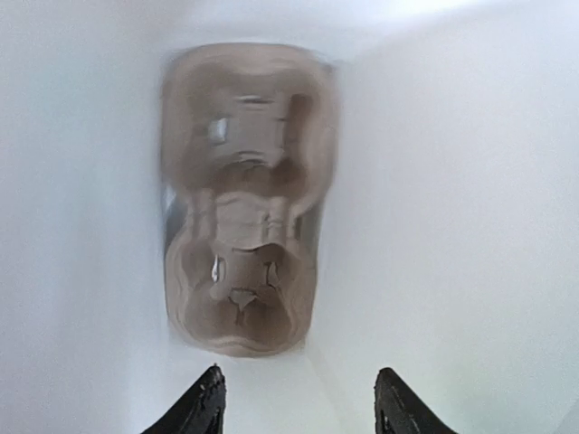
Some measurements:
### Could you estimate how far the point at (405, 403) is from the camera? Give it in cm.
The point at (405, 403) sits about 6.8 centimetres away.

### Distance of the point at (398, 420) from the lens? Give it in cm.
It's about 6.9 centimetres away.

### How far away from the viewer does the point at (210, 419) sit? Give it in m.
It's 0.077 metres away.

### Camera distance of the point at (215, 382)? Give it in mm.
That's 83 millimetres.

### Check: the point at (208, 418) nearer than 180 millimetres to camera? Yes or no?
Yes

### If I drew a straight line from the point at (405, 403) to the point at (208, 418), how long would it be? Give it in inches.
Close to 2.2 inches.

